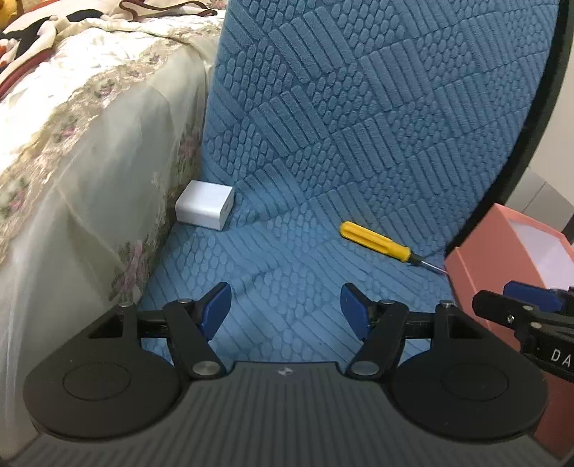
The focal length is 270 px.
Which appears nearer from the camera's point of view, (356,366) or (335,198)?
(356,366)

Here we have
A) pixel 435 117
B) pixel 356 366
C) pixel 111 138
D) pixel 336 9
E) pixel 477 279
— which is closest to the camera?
pixel 356 366

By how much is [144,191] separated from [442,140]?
0.989 feet

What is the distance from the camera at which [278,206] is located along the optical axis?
0.312 meters

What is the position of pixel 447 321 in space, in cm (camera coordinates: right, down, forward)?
(5.6, 3.3, 7.9)

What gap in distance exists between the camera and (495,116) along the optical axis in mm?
217

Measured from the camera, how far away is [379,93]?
0.761 ft

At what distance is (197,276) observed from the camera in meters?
0.237

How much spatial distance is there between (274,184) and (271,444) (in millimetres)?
282

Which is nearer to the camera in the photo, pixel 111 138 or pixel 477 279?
pixel 111 138

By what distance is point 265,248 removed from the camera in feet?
0.926

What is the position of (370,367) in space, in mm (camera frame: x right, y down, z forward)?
(21, 36, 61)

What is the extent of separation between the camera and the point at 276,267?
269mm

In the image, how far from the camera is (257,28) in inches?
7.74

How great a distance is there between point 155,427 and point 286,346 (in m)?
0.187

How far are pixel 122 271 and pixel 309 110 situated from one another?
8.78 inches

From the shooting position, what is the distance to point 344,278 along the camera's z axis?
11.08 inches

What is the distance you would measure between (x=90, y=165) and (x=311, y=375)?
0.161m

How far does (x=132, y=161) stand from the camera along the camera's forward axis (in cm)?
17.0

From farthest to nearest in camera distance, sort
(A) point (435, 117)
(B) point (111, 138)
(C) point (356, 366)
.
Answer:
(A) point (435, 117), (B) point (111, 138), (C) point (356, 366)

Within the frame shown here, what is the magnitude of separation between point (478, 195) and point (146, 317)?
36.4cm

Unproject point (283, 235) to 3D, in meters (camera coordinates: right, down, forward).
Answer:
(-0.005, 0.007, 0.302)

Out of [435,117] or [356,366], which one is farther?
[435,117]
